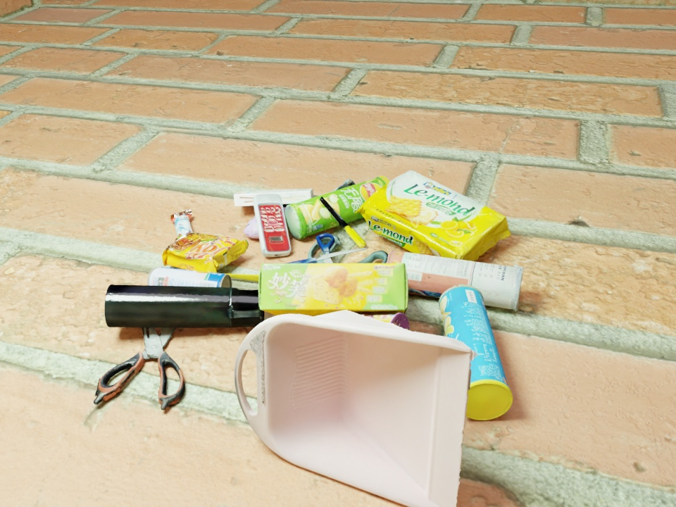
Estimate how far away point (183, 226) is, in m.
1.27
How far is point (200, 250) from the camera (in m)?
1.15
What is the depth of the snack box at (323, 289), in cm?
97.3
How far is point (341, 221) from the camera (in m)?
1.20
